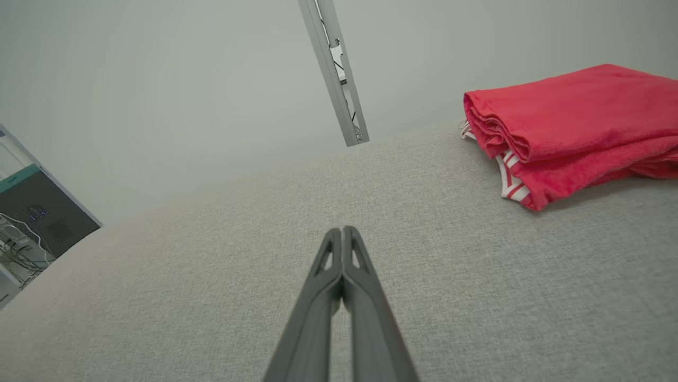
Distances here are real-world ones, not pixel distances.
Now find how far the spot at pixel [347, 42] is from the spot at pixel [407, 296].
62.2 centimetres
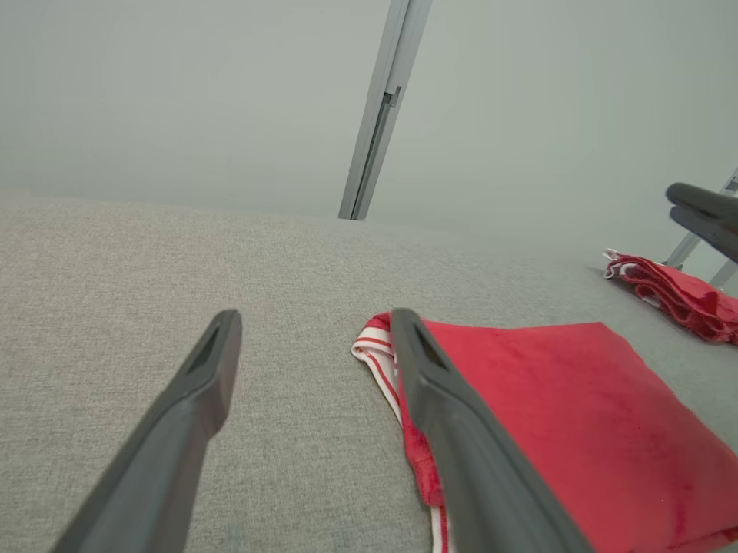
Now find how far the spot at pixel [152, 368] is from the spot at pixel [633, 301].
51.2 centimetres
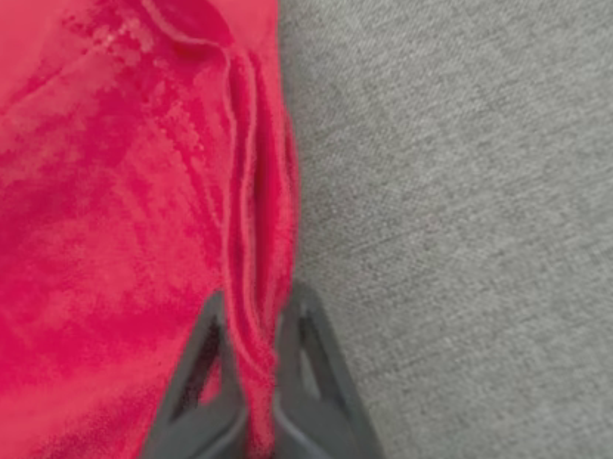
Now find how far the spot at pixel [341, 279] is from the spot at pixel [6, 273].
6.1 centimetres
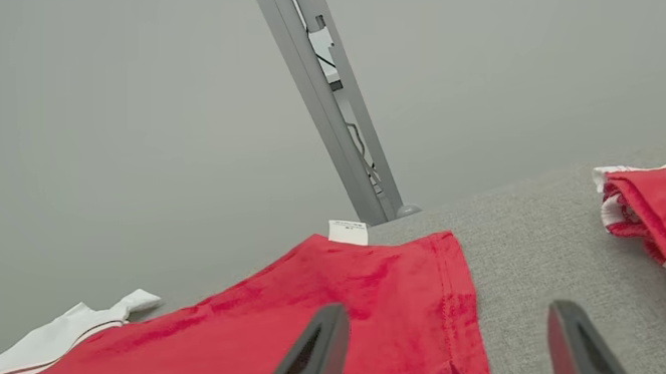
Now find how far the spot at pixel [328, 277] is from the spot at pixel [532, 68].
45.7 centimetres
